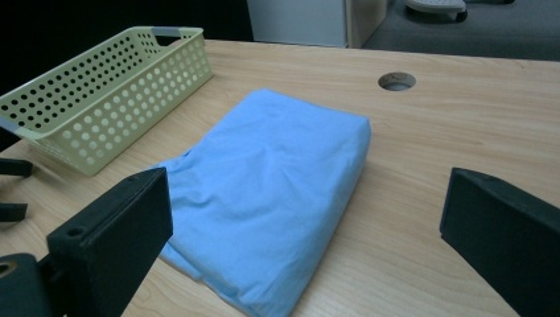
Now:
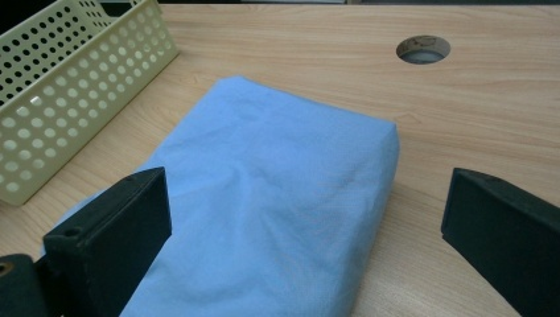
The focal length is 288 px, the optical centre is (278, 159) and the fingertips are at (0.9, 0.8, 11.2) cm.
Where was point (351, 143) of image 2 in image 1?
[340, 128]
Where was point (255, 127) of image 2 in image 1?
[277, 121]
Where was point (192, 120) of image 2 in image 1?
[231, 117]
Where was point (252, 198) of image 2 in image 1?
[275, 162]
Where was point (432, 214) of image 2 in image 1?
[394, 181]
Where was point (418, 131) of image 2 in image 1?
[388, 132]
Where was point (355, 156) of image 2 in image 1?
[342, 136]
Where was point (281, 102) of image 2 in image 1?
[296, 105]
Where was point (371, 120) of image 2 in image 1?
[353, 116]
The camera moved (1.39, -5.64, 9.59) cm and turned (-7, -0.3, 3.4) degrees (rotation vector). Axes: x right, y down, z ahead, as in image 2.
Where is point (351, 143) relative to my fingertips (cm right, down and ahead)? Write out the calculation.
In image 1: (340, 128)
Lens distortion: small
Without the rotation = (340, 128) rotated by (7, 0.3, -3.4) degrees = (340, 88)
Parallax in y = 88 - 143 = -55 px
Pixels from centre = 88 - 159 = -71 px
Depth = (focal length * move down - pixels from centre * move ahead) / parallax = (288 * (-5.64) - (-71) * 9.59) / (-55) = (-1624.32 - (-680.89)) / (-55) = -943.43 / (-55) = 17.2 cm
Right of the camera = (x - centre x) * depth / focal length = (351 - 278) * 17.2 / 288 = 4.4 cm
Down from the camera = (y - centre y) * depth / focal length = (143 - 159) * 17.2 / 288 = -1.0 cm
Offset = (right, down, depth) - fingertips = (4.4, -1.0, 17.2) - (0.9, 0.8, 11.2) = (3.5, -1.8, 6.0) cm
Between the fingers? no
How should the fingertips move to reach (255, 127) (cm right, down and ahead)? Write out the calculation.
In image 1: (277, 121)
Lens distortion: small
Without the rotation = (277, 121) rotated by (7, 0.3, -3.4) degrees = (275, 85)
Parallax in y = 85 - 127 = -42 px
Pixels from centre = 85 - 159 = -74 px
Depth = (focal length * move down - pixels from centre * move ahead) / parallax = (288 * (-5.64) - (-74) * 9.59) / (-42) = (-1624.32 - (-709.66)) / (-42) = -914.66 / (-42) = 21.8 cm
Right of the camera = (x - centre x) * depth / focal length = (255 - 278) * 21.8 / 288 = -1.7 cm
Down from the camera = (y - centre y) * depth / focal length = (127 - 159) * 21.8 / 288 = -2.4 cm
Offset = (right, down, depth) - fingertips = (-1.7, -2.4, 21.8) - (0.9, 0.8, 11.2) = (-2.6, -3.2, 10.6) cm
Between the fingers? no
